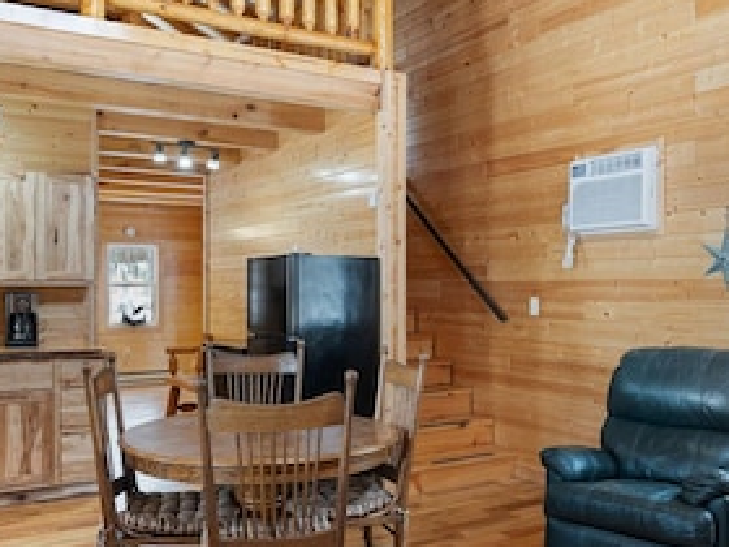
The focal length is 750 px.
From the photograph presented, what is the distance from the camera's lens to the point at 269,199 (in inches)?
303

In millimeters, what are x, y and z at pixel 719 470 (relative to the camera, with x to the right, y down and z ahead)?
(1489, 824, 3048)

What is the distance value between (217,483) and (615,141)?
3.27 m

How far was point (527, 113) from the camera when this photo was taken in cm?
518

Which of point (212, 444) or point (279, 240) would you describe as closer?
point (212, 444)

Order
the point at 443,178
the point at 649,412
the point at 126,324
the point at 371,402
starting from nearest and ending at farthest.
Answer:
1. the point at 649,412
2. the point at 371,402
3. the point at 443,178
4. the point at 126,324

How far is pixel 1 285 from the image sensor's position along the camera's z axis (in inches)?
208

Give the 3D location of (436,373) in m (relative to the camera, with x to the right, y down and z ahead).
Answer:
(0.57, 0.79, 5.81)

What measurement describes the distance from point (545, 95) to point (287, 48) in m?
2.87

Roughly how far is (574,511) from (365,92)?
114 inches

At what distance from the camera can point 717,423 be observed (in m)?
3.28

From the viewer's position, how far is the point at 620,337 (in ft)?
14.5

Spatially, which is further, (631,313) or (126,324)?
(126,324)

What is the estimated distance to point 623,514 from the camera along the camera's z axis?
2943mm

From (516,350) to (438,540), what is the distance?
174 cm

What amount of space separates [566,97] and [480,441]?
2431mm

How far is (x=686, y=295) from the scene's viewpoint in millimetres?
4052

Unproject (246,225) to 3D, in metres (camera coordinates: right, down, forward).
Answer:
(-1.29, -0.52, 8.30)

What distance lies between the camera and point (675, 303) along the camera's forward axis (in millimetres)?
4107

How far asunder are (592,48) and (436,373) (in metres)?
2.62

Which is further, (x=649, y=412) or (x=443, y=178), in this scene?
(x=443, y=178)

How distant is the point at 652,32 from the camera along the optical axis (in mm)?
4290

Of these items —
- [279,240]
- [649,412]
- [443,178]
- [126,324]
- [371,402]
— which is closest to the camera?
[649,412]
